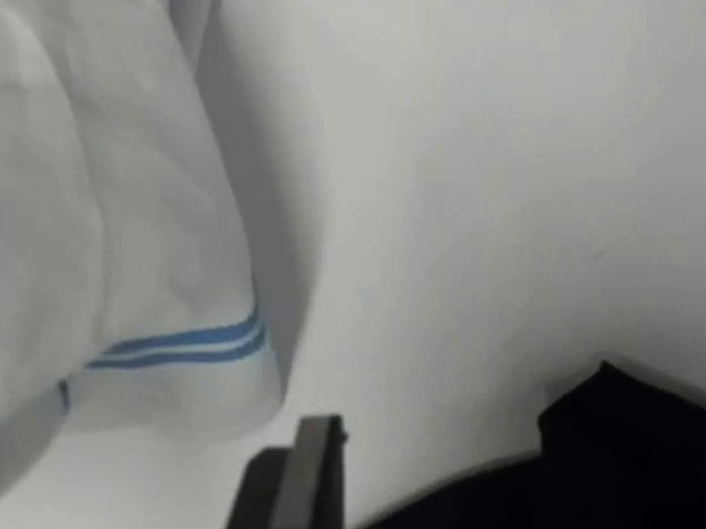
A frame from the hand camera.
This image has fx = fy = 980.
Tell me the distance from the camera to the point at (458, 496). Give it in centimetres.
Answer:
From where the picture was taken, the point at (458, 496) is about 34.3 centimetres away.
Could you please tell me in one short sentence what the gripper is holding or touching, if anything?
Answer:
The gripper does not appear to be holding anything.
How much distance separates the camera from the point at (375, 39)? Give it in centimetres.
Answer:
The point at (375, 39) lies at roughly 33.4 centimetres from the camera.
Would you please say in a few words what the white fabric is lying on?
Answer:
A plain white surface
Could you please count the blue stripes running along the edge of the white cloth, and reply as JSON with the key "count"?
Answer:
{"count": 2}
